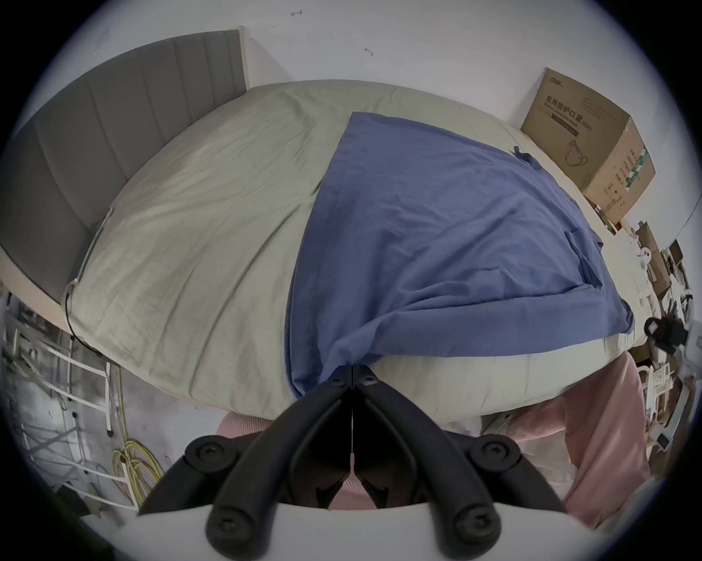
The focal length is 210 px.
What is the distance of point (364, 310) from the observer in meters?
0.151

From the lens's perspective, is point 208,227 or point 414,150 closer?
point 208,227

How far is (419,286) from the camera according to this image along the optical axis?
16.2 centimetres

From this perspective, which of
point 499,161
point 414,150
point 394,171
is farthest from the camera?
point 499,161

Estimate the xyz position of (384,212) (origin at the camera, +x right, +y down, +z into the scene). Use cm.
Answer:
(3.3, -6.9, 19.8)

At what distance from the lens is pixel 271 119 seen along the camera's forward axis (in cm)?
33.8

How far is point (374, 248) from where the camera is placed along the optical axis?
175 millimetres

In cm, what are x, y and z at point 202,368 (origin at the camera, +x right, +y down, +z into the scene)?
(-11.4, 6.6, 12.3)

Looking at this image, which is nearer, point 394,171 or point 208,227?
point 208,227

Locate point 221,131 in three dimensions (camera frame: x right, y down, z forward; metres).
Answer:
(-0.283, -0.329, 0.318)

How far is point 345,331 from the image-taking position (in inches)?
5.59

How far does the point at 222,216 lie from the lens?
191mm

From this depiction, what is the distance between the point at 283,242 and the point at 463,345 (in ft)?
0.563

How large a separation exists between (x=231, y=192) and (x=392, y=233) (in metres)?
0.197

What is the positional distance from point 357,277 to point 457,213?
14.7 cm

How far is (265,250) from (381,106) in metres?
0.521

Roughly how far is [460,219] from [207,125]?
0.636 m

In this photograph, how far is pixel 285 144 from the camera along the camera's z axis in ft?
0.895

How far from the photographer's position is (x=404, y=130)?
32.9 cm

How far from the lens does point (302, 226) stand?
0.188 meters

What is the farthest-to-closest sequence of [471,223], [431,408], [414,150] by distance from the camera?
[414,150], [471,223], [431,408]

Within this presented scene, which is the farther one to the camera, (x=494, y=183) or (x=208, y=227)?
(x=494, y=183)

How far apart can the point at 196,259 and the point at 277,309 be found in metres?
0.103
